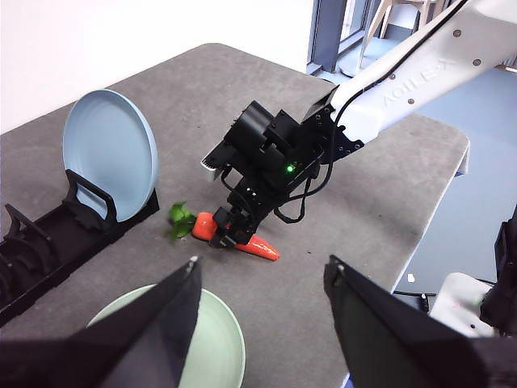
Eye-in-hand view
Along the gripper's pointing direction, the plate at column 219, row 340 lies ahead of the fingertips by 0.254 metres.
The axial distance from the jaws to the carrot at column 262, row 248 is 0.370 metres.
Horizontally, the plate at column 219, row 340 is offset from the gripper to the left.
To be in line with the carrot at column 262, row 248, the fingertips should slide 0.004 metres to the left.
